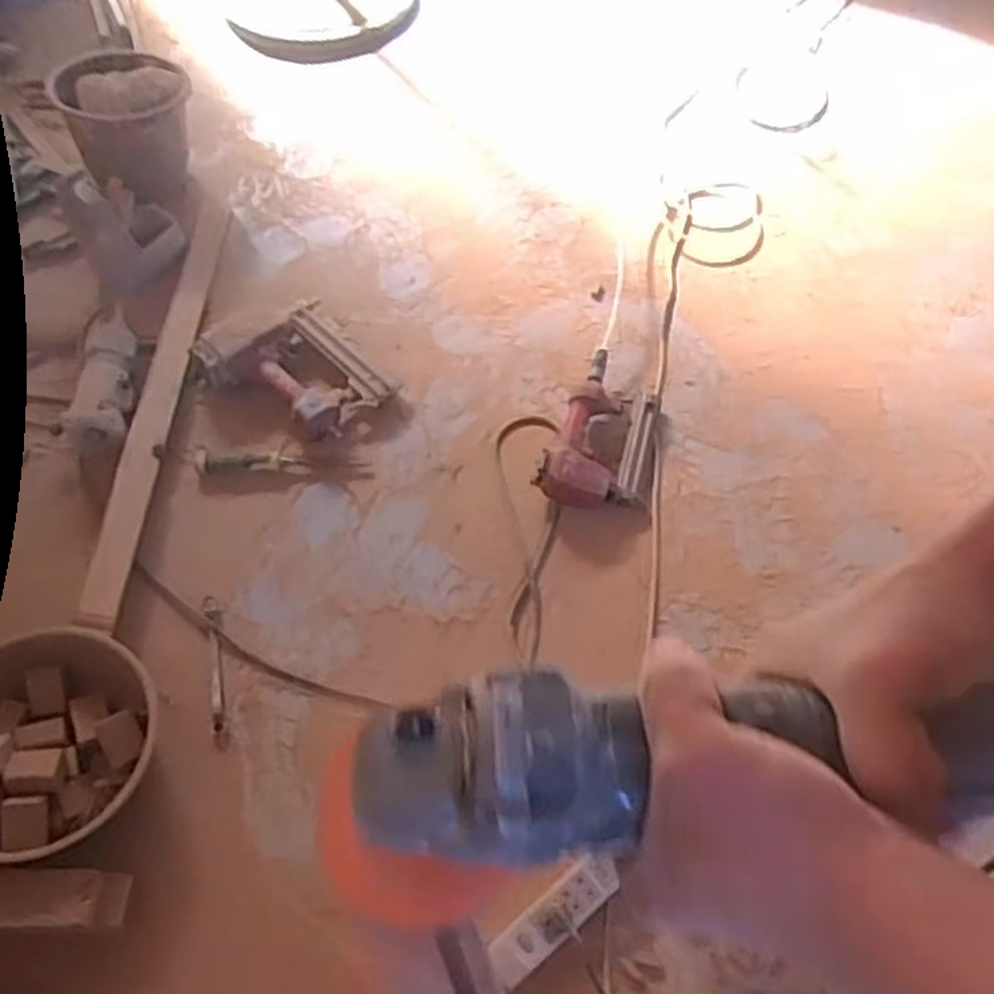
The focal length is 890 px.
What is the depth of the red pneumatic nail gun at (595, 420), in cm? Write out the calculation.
Edges: (606, 350), (541, 491)
Actual size ≈ 24.2 cm
Size in pixels = √((606 − 541)² + (491 − 350)²) = 155 px
Distance from the camera = focal length × actual size ÷ size in pixels = 890 × 24.2 ÷ 155 = 139.0 cm
